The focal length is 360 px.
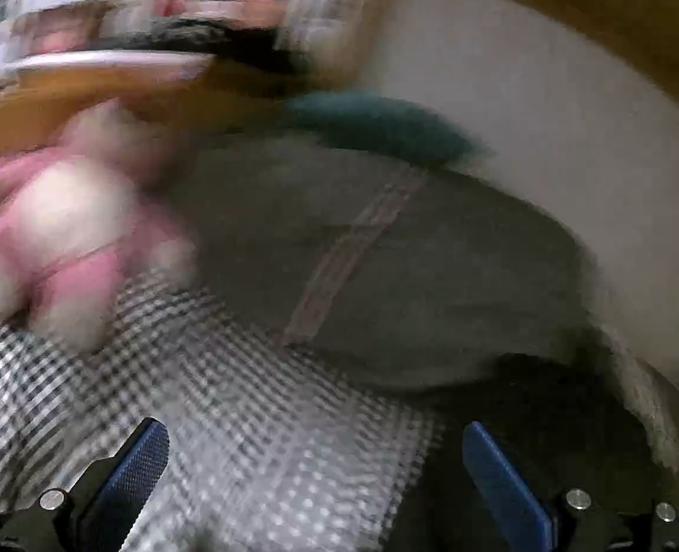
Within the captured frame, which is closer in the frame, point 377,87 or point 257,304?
point 257,304

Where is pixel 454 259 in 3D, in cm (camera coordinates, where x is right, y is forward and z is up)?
(16.3, 49.9, 2.6)

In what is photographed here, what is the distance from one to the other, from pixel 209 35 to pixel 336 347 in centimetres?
76.2

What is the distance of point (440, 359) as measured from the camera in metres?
0.388

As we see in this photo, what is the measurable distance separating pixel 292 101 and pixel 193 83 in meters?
0.206

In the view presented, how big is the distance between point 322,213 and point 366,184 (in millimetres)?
148

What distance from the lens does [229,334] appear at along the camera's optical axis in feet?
1.225

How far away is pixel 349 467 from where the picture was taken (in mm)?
287

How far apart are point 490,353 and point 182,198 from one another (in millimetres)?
413

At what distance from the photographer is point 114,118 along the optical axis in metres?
0.299

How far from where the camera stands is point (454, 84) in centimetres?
97.5

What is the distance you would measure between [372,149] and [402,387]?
0.516 m

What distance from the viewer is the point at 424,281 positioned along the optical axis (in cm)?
44.0

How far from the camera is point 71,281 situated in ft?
0.838

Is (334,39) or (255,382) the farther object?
(334,39)

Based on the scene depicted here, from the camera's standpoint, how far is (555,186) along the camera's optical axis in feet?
3.158

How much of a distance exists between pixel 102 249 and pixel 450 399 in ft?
1.275

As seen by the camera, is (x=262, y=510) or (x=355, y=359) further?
(x=355, y=359)

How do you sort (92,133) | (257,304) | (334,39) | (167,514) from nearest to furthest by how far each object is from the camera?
1. (167,514)
2. (92,133)
3. (257,304)
4. (334,39)

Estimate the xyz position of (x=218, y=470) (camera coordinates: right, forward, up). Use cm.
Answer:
(-9.1, 23.5, -14.5)

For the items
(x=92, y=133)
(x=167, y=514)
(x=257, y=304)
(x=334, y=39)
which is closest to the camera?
(x=167, y=514)

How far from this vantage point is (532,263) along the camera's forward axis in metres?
0.623

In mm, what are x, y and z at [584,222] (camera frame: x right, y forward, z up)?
(779, 962, 194)
